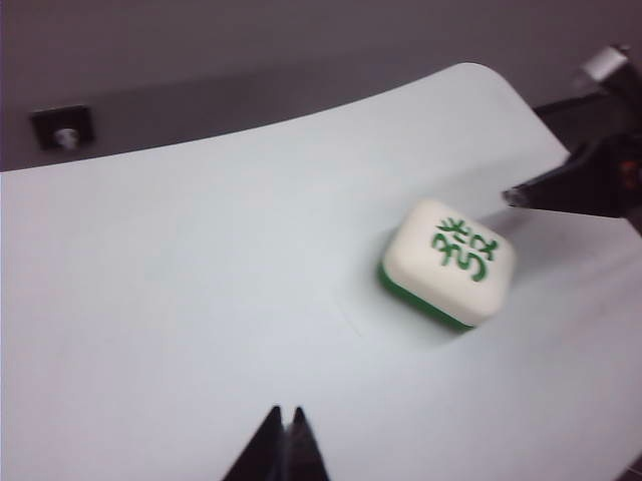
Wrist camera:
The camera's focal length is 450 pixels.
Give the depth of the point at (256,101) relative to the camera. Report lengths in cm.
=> 92.3 centimetres
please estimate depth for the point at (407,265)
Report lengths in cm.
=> 36.0 centimetres
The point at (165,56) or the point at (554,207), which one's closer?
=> the point at (554,207)
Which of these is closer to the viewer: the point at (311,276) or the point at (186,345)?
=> the point at (186,345)
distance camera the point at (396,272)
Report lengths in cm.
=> 36.5 centimetres
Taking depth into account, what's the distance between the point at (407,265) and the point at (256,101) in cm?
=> 67.3 centimetres
